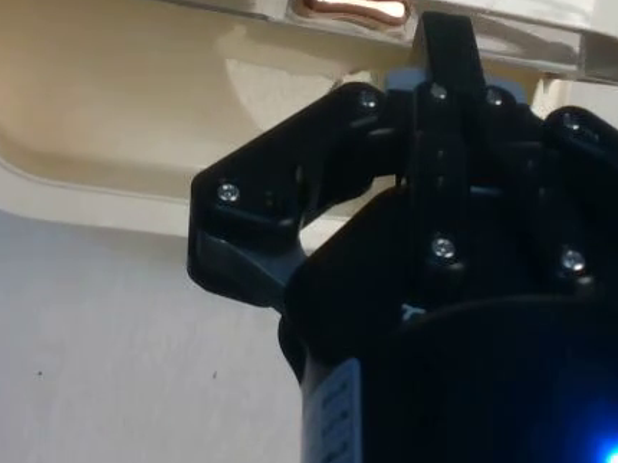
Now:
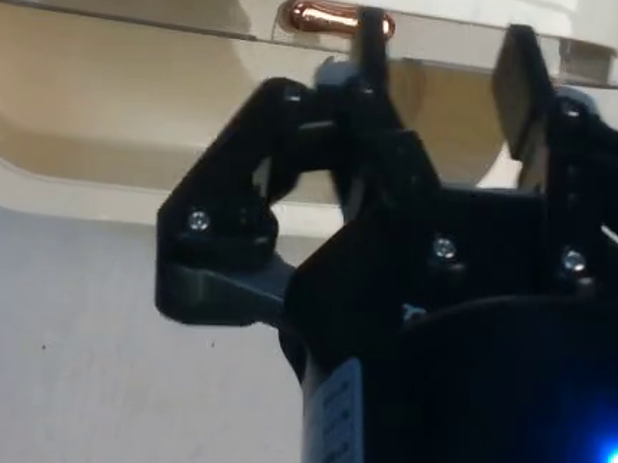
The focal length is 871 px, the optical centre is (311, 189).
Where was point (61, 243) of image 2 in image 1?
[60, 265]
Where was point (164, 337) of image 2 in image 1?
[163, 365]
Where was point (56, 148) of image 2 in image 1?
[59, 163]
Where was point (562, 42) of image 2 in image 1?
[580, 42]
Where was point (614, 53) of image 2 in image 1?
out of view
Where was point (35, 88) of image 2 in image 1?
[40, 104]
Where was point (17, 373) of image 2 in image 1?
[10, 399]
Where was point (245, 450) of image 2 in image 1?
out of view
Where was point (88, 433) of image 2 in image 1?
out of view
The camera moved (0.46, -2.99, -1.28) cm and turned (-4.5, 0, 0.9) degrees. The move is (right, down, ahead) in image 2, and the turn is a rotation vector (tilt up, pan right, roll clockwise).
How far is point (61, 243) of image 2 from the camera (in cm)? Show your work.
Match in image 1: (60, 265)
Lens distortion: small
Without the rotation = (60, 265) rotated by (4.5, 0, -0.9) degrees = (62, 200)
Shift in y = 200 - 243 = -43 px
Pixels from centre = 200 - 189 = 11 px
Depth = (focal length · move down - pixels from centre · move ahead) / shift = (871 · (-2.99) - 11 · (-1.28)) / (-43) = (-2604.29 - (-14.08)) / (-43) = -2590.21 / (-43) = 60.2 cm
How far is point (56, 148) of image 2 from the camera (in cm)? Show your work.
Match in image 1: (59, 163)
Lens distortion: small
Without the rotation = (59, 163) rotated by (4.5, 0, -0.9) degrees = (57, 98)
Shift in y = 98 - 148 = -50 px
Pixels from centre = 98 - 189 = -91 px
Depth = (focal length · move down - pixels from centre · move ahead) / shift = (871 · (-2.99) - (-91) · (-1.28)) / (-50) = (-2604.29 - 116.48) / (-50) = -2720.77 / (-50) = 54.4 cm
